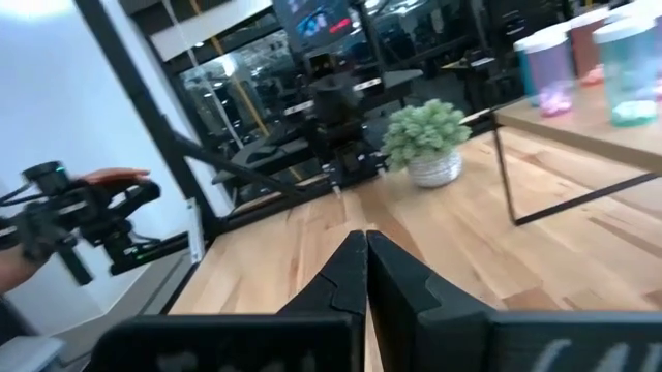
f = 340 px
The real width of the plant is roughly 0.086 m.
Along its longest axis, the plant measures 0.127 m.
From where the picture was taken, the plant is about 0.530 m away.
